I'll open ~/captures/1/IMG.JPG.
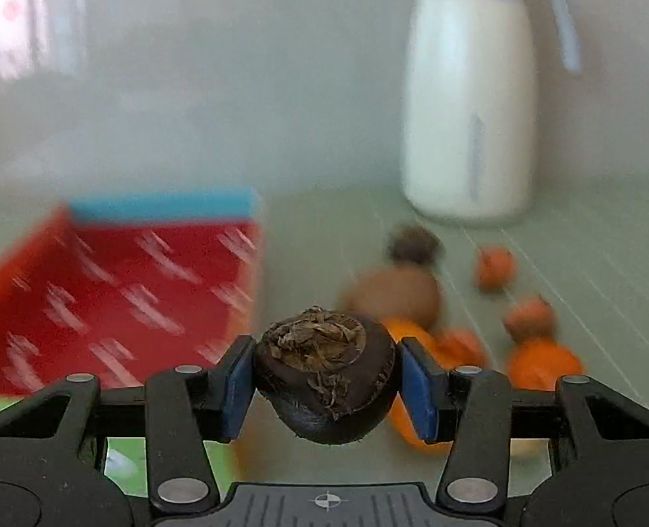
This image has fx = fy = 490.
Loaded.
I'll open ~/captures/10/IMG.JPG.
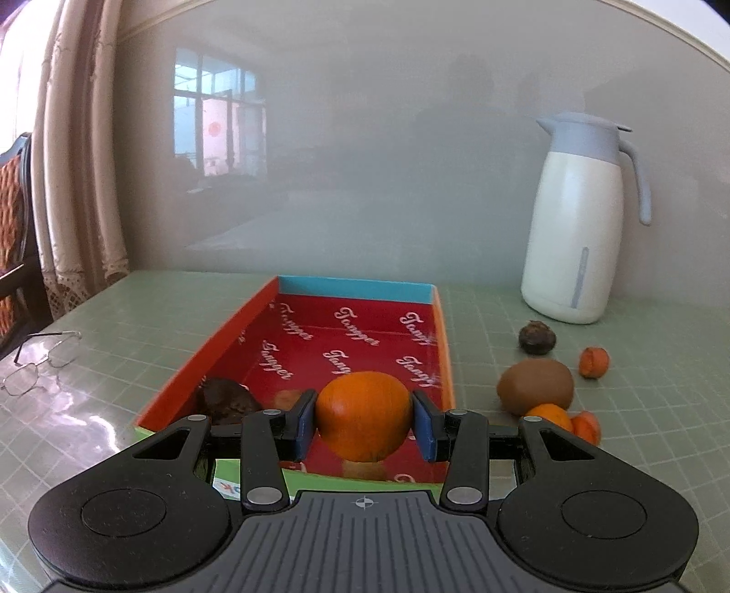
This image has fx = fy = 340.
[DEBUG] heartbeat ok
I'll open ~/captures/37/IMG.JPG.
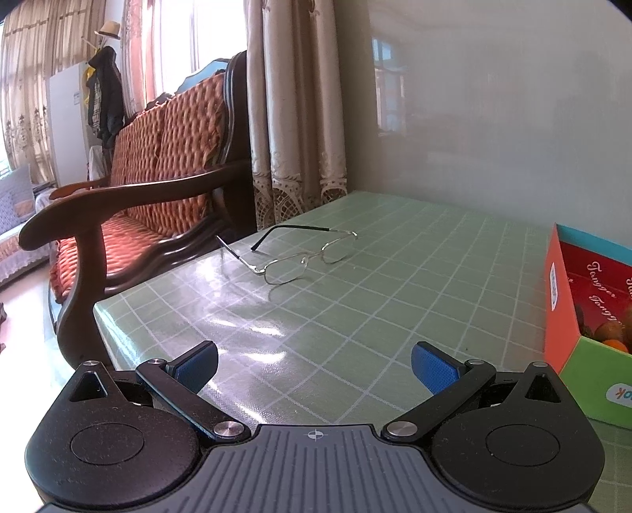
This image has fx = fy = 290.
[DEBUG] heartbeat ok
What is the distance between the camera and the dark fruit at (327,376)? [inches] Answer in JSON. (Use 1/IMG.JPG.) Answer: {"estimate_in": 5}
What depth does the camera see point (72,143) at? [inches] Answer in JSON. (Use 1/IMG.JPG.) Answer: {"estimate_in": 21}
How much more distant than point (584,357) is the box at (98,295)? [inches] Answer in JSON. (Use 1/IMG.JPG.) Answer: {"estimate_in": 3}
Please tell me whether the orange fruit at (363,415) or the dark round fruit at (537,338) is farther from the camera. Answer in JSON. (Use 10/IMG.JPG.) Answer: {"estimate": "dark round fruit"}
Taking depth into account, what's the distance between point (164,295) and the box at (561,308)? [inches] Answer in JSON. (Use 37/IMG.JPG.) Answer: {"estimate_in": 14}
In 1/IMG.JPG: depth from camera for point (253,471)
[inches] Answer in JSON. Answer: {"estimate_in": 8}
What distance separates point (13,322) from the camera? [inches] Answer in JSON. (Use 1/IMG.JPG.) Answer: {"estimate_in": 11}
